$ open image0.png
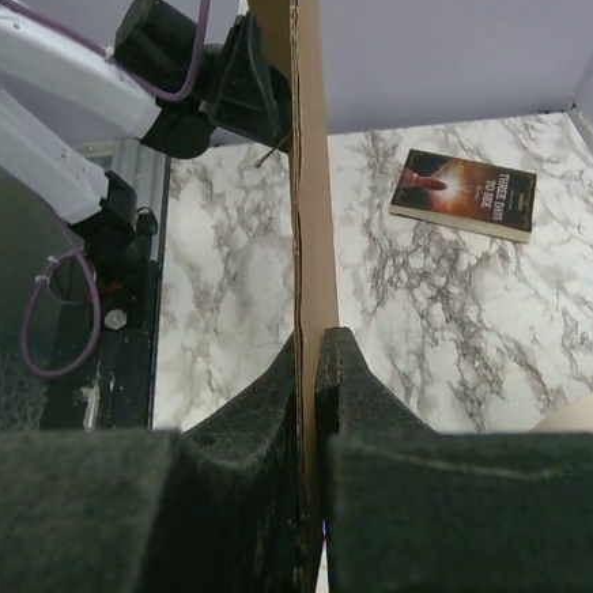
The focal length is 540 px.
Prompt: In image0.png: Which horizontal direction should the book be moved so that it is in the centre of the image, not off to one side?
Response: left

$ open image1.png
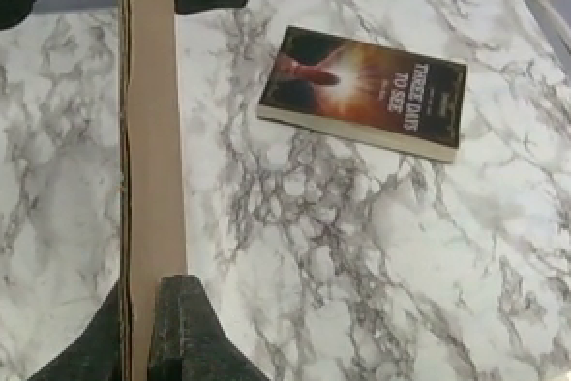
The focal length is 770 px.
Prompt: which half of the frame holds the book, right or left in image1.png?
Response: right

